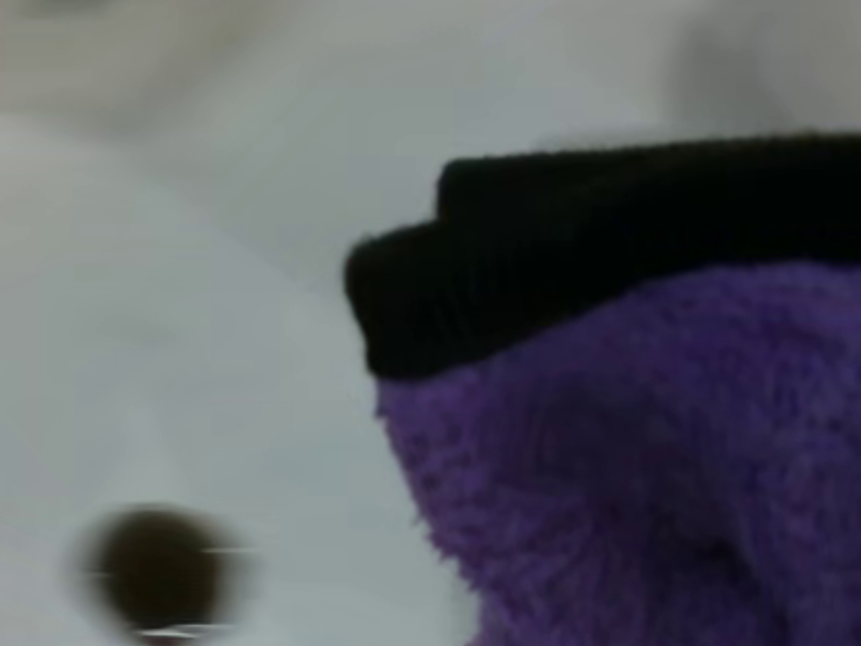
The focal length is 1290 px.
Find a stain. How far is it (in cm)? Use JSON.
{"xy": [160, 574], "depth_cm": 22.1}
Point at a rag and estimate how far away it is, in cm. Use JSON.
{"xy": [689, 593], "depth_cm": 11.0}
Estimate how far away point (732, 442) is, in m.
0.106
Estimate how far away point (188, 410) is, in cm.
21.3
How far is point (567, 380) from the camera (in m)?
0.106
